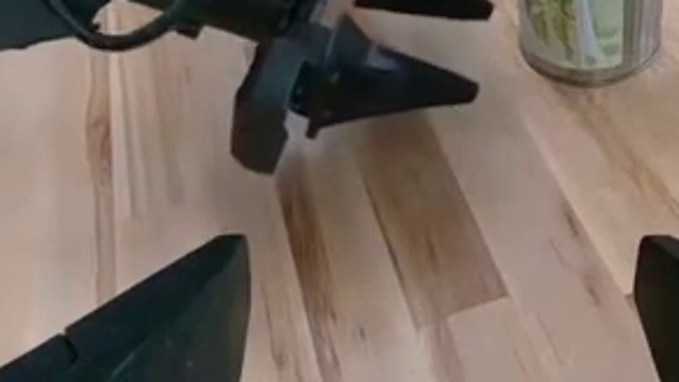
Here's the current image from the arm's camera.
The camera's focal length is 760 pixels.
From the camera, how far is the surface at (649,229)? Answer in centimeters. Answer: 33.7
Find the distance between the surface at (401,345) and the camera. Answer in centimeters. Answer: 33.3
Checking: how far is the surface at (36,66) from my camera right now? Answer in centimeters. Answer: 52.5
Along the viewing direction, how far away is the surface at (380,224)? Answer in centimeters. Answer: 37.4
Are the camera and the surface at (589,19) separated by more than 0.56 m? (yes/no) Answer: No
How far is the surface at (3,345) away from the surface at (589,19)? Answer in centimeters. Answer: 33.0
